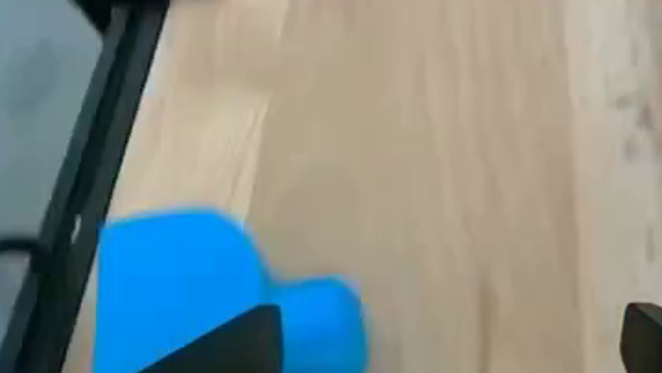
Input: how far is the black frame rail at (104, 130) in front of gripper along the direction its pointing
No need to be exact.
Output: approx. 10 cm
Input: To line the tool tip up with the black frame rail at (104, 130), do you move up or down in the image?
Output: up
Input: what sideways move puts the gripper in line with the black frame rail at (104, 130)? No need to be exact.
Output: 10 cm left
